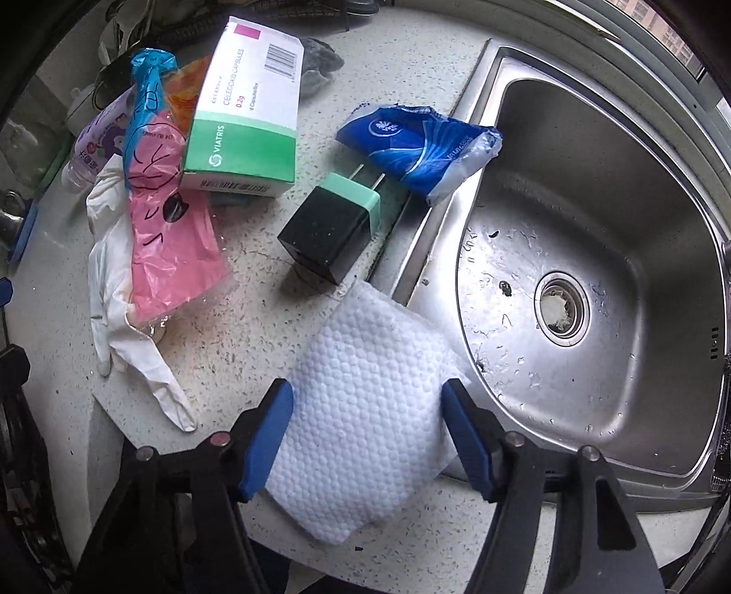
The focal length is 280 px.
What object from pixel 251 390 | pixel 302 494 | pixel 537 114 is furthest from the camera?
pixel 537 114

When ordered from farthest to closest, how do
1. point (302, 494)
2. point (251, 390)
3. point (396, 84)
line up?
point (396, 84) > point (251, 390) > point (302, 494)

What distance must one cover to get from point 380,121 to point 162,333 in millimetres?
162

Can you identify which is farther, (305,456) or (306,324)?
(306,324)

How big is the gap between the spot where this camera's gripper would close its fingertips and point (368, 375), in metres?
0.029

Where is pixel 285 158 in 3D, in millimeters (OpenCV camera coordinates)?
(-40, -73, 115)

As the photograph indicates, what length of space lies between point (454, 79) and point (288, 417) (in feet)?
0.833

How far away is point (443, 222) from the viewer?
12.9 centimetres

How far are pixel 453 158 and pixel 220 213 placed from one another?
0.124 m

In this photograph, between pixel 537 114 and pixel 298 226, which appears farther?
pixel 537 114

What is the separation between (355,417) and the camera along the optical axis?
0.099m

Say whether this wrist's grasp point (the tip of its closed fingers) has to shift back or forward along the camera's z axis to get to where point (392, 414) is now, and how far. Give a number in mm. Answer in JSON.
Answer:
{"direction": "back", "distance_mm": 31}

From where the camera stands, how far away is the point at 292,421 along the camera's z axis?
10.2cm

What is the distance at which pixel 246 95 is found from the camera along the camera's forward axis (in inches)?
3.70

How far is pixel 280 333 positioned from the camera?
120 millimetres

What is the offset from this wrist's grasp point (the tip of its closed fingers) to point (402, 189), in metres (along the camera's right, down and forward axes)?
(0.016, -0.097, 0.000)

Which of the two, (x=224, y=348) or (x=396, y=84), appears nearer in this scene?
(x=224, y=348)

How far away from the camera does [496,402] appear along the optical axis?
114 mm

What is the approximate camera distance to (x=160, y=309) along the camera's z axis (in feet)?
0.316

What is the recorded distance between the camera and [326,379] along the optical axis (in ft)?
0.340

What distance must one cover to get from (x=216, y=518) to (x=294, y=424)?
59 millimetres

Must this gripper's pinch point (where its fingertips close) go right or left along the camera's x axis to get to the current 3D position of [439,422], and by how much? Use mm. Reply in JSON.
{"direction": "right", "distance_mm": 26}

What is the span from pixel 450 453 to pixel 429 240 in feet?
0.311

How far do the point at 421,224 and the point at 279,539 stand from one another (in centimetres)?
17.2

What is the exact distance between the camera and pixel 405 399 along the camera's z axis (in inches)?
3.91

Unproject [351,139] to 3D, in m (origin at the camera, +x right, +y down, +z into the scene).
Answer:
(-0.009, -0.087, 0.122)

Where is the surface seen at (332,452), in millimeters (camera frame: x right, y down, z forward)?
(-14, 55, 97)
